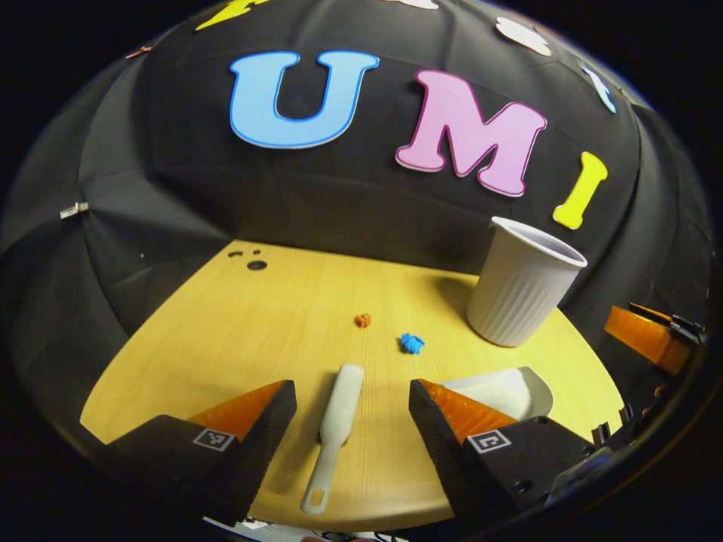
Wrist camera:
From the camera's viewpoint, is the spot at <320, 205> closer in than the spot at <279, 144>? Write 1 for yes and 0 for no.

0

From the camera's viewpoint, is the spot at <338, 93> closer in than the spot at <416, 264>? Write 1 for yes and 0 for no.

1

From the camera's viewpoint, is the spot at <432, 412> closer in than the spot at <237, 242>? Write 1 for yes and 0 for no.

1

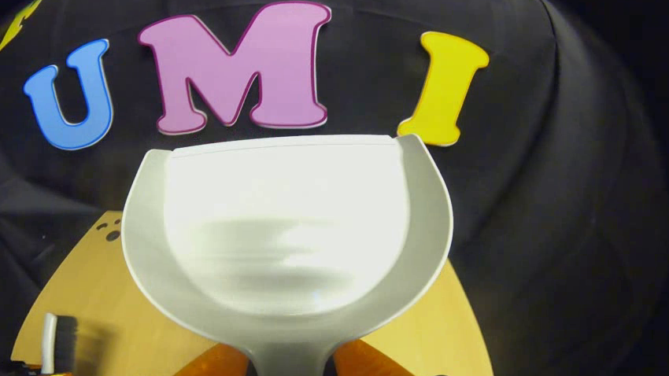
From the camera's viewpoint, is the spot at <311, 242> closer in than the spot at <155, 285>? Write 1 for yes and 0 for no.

0

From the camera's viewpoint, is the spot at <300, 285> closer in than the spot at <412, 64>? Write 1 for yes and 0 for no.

1

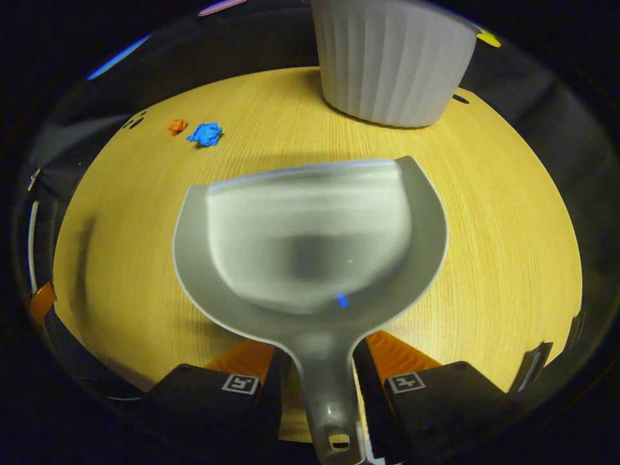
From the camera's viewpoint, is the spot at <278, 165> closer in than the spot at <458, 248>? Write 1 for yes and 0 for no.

0

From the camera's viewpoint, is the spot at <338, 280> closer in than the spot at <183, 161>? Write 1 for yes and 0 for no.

1

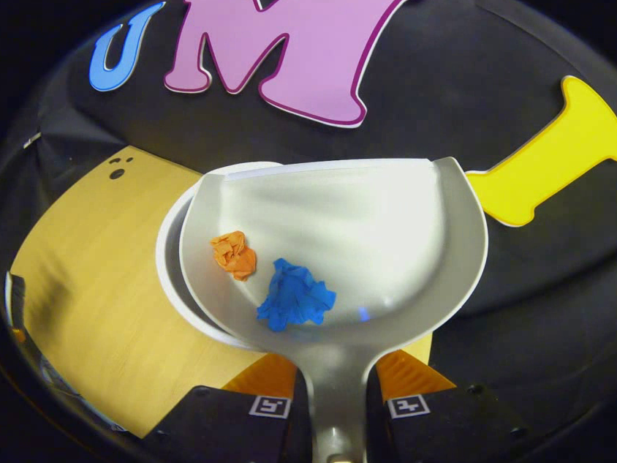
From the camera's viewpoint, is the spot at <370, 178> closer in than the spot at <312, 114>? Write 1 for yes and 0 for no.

1

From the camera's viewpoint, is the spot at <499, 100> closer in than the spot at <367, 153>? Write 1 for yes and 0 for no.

1

